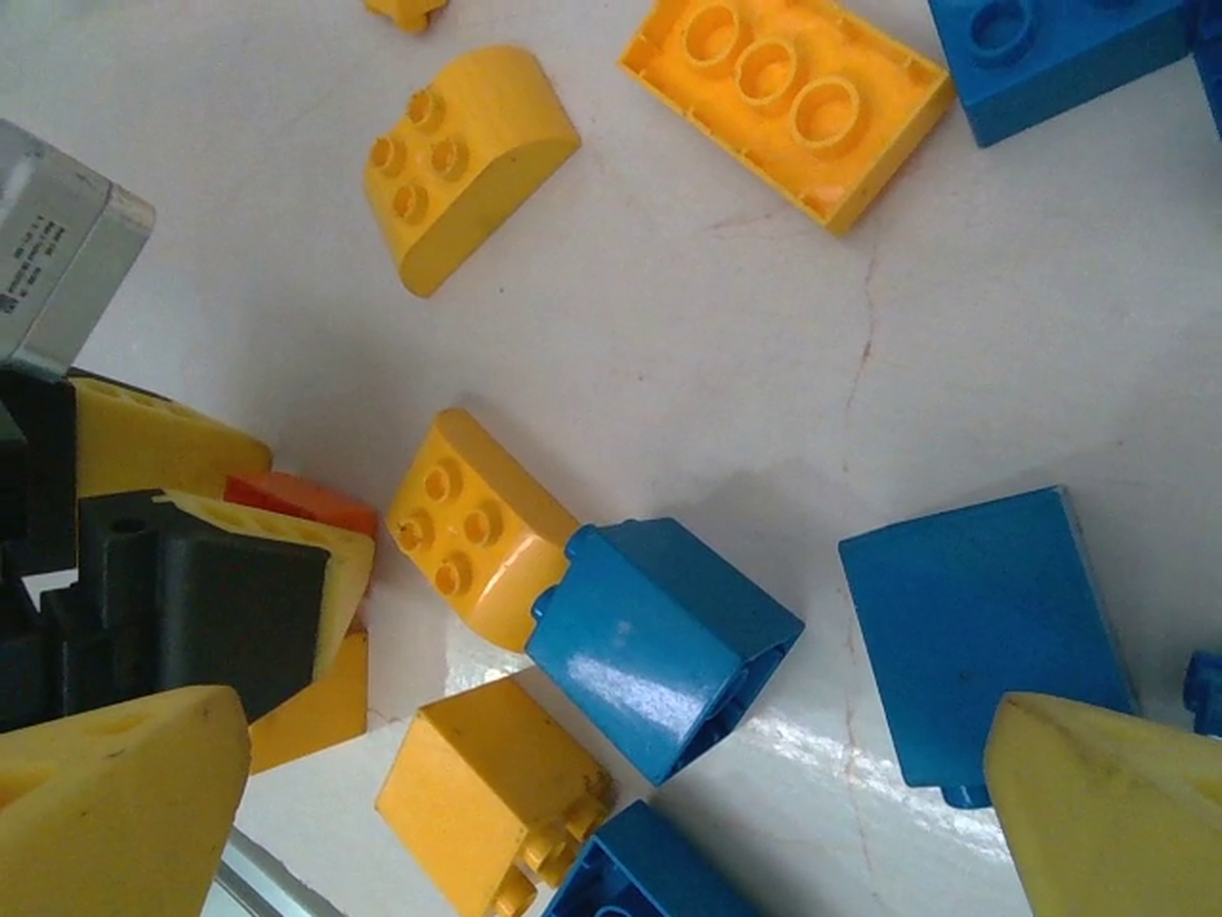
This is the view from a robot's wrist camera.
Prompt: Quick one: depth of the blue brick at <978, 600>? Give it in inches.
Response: 4.2 inches

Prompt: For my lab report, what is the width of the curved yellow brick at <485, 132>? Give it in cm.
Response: 3.5 centimetres

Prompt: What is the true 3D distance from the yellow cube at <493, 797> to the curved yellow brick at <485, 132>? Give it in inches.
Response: 5.9 inches

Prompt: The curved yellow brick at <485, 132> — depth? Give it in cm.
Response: 17.7 centimetres

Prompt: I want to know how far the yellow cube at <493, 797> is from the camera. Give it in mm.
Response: 159 millimetres

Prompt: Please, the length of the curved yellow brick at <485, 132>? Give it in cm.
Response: 5.7 centimetres

